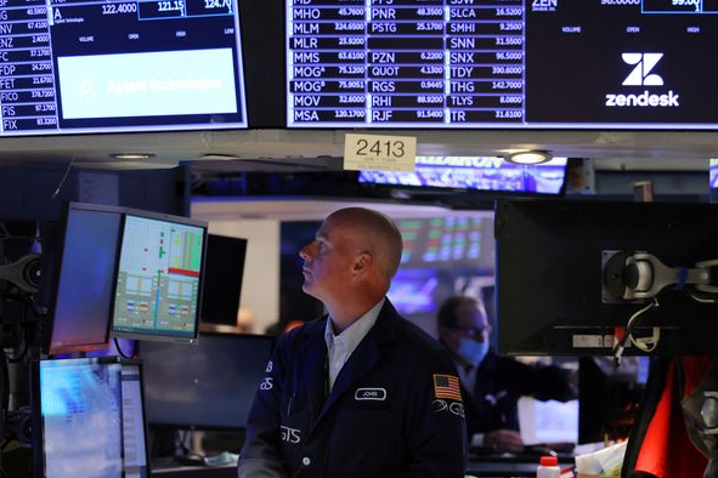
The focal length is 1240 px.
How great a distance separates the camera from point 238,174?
6956 mm

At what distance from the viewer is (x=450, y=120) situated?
3.29m

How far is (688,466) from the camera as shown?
3331 mm

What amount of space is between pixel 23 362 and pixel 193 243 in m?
0.68

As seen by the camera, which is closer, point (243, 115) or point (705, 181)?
point (243, 115)

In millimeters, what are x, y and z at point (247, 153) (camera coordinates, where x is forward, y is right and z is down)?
(3465, -314, -240)

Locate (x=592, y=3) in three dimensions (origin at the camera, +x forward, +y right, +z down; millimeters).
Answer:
(3235, 608, -616)

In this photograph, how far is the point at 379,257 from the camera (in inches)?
145

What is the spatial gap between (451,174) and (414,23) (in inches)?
114

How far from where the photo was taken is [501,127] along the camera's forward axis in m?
3.27

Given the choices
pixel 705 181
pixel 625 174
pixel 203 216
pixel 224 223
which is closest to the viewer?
pixel 705 181

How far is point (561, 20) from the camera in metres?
3.25

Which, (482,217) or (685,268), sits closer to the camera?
(685,268)

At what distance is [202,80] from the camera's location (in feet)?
11.2

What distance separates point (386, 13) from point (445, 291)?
741cm

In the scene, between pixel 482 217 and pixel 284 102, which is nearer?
pixel 284 102

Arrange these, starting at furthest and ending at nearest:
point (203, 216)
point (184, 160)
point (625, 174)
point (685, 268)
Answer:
point (203, 216) → point (625, 174) → point (184, 160) → point (685, 268)

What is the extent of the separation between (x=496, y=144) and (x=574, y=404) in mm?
7657

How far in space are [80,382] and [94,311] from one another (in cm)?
23

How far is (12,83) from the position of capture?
3.63 meters

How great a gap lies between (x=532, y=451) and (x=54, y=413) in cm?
355

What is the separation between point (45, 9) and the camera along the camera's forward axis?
3570 mm

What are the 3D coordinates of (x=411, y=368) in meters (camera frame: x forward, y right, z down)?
(3.51, 0.15, 0.37)
